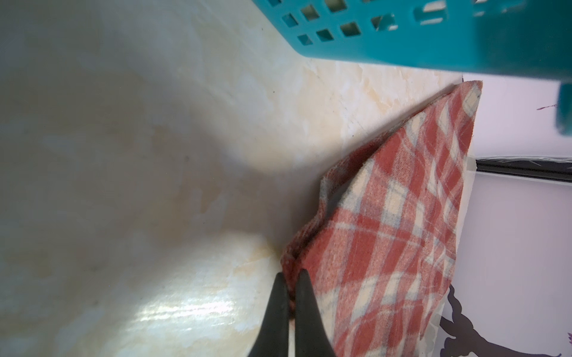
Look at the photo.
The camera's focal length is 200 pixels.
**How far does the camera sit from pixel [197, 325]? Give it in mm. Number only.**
101

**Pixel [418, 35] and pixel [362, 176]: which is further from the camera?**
pixel [362, 176]

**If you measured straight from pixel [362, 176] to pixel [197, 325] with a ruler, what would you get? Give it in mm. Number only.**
143

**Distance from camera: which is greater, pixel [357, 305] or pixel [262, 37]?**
pixel [357, 305]

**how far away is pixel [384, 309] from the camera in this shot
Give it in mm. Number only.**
243

